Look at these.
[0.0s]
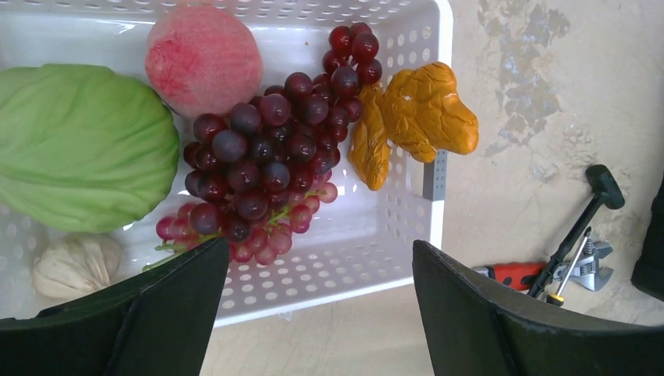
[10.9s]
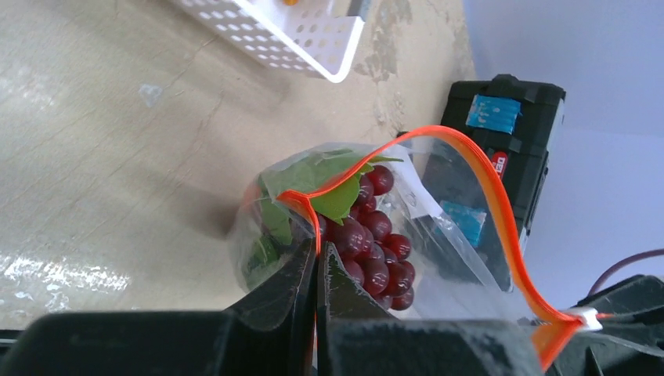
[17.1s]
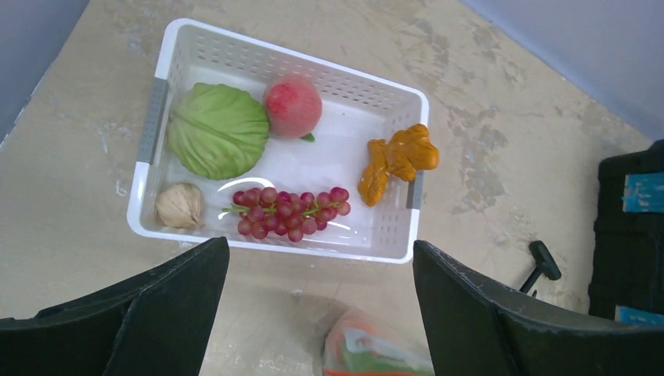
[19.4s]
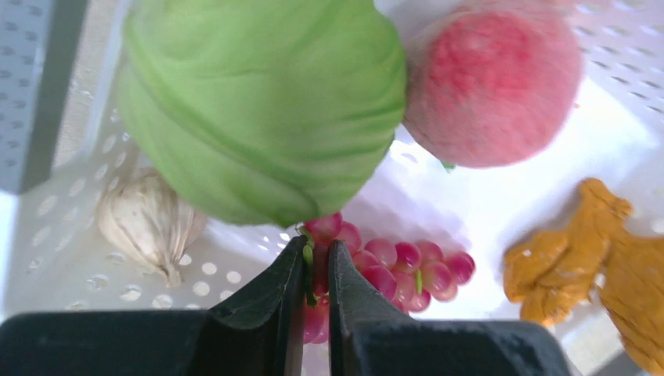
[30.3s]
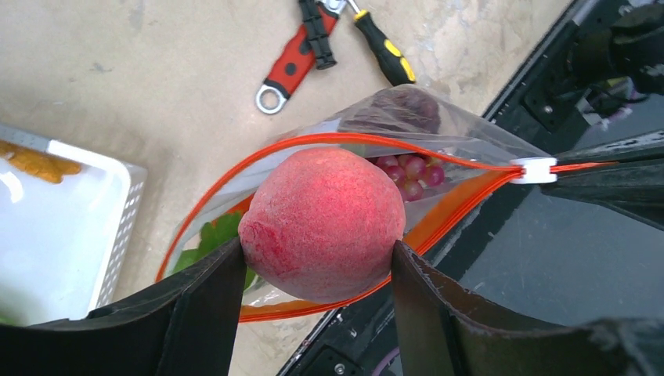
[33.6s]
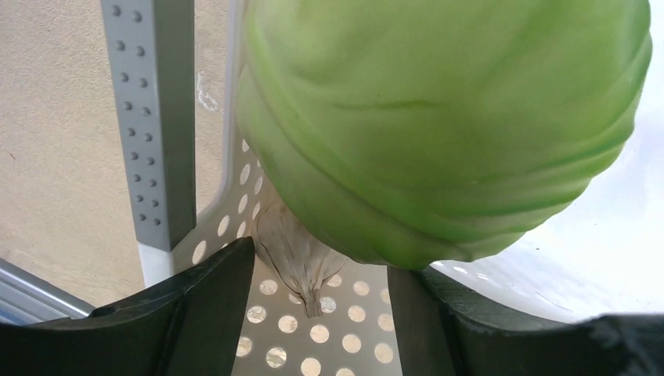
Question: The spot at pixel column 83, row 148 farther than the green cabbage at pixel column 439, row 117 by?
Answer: Around 0.133 m, I think.

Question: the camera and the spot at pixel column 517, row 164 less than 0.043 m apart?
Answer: no

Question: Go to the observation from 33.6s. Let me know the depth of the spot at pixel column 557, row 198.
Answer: Roughly 0.073 m from the viewpoint.

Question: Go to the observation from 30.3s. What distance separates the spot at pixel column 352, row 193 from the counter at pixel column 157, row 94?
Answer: Best guess: 0.315 m.

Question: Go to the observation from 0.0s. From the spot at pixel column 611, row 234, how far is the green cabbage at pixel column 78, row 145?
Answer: Close to 0.614 m.

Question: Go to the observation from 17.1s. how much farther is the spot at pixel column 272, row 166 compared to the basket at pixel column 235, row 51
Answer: I'd say 0.067 m.

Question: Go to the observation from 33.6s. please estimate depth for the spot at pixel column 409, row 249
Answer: Maybe 0.083 m.

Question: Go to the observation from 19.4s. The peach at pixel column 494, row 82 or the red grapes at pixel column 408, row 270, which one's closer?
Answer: That would be the peach.

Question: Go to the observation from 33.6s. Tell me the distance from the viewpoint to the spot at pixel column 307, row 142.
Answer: I'd estimate 0.072 m.

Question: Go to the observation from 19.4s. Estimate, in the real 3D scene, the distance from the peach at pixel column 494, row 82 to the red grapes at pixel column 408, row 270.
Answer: About 0.122 m.

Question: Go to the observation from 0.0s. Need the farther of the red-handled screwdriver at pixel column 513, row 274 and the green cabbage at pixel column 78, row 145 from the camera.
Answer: The red-handled screwdriver is deeper.

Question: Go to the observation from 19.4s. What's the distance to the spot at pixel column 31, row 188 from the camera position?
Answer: Approximately 0.107 m.

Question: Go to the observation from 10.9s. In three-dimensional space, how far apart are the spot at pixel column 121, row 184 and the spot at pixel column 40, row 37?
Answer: It comes to 0.100 m.

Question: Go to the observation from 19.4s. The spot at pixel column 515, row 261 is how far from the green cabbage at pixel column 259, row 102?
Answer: 0.201 m

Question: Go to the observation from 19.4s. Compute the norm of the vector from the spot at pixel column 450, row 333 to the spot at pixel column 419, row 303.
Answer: 0.178 m

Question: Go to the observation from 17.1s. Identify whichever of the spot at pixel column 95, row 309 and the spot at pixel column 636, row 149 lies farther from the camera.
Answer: That would be the spot at pixel column 636, row 149.

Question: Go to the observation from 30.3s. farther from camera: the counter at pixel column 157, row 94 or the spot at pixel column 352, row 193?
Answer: My answer is the counter at pixel column 157, row 94.

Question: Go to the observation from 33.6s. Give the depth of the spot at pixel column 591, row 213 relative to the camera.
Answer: It's 0.154 m away.

